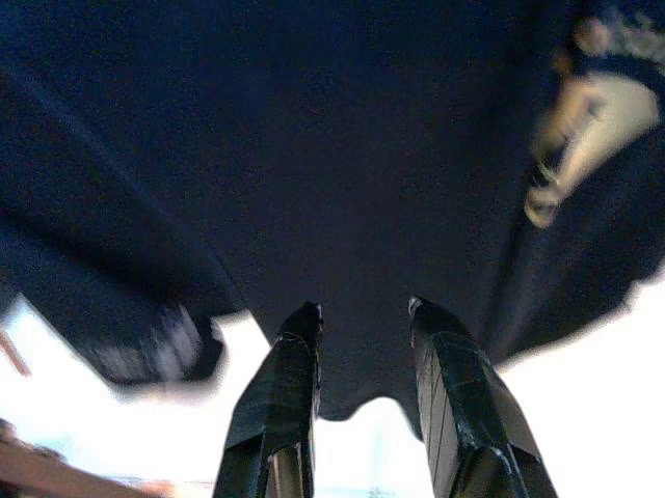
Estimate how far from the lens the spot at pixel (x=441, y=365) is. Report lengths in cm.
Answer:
I'd estimate 7.6 cm.
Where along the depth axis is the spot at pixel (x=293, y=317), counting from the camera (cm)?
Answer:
9.9 cm or so.
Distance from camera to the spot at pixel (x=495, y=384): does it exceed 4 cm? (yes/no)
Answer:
Yes.
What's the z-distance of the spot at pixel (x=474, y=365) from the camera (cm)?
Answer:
It's about 7.6 cm away.
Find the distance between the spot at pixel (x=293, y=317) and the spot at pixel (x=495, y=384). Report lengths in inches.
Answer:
It comes to 1.8 in.
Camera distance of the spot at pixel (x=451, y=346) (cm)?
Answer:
Looks like 8.0 cm.
